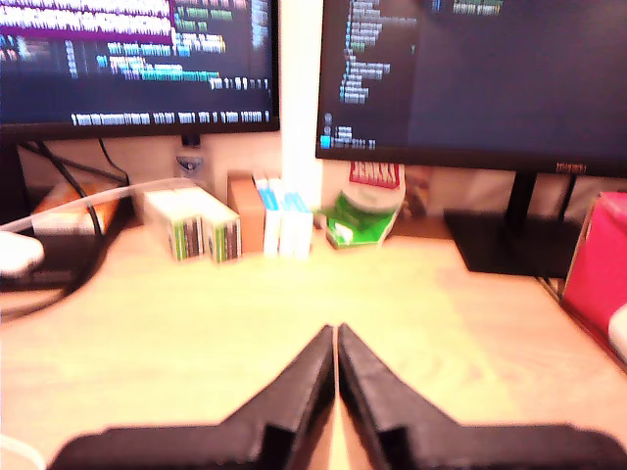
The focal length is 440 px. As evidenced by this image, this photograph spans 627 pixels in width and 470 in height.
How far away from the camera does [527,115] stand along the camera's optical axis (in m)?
0.466

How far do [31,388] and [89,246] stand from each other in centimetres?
18.3

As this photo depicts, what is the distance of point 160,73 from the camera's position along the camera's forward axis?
44.9cm

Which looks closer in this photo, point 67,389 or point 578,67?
point 67,389

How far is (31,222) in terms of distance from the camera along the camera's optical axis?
1.555 ft

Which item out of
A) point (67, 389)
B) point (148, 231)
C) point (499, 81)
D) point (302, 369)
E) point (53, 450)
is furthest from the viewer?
point (148, 231)

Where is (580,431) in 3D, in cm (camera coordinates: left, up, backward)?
(-3.2, -2.4, -5.6)

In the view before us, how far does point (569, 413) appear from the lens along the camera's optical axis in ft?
1.045

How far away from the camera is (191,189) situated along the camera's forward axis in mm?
547

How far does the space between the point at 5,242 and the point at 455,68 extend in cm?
46.9

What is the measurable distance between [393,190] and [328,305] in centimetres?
20.3

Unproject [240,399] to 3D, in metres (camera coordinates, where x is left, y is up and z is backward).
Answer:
(0.059, -0.110, -0.314)

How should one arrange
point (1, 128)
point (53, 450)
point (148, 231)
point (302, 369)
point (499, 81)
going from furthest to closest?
point (148, 231) > point (499, 81) > point (1, 128) > point (53, 450) > point (302, 369)

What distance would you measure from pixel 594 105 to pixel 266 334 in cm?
40.2

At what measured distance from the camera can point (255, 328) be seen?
0.388 meters

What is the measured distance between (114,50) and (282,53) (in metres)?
0.188

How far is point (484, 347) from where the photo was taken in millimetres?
383

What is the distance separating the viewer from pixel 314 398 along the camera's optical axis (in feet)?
0.296

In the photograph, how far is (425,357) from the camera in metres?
0.366

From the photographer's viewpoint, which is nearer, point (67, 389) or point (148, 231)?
point (67, 389)

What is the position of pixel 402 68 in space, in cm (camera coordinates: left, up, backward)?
(-8.0, 18.2, -45.8)

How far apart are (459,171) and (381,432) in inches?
23.87

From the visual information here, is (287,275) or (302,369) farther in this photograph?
(287,275)
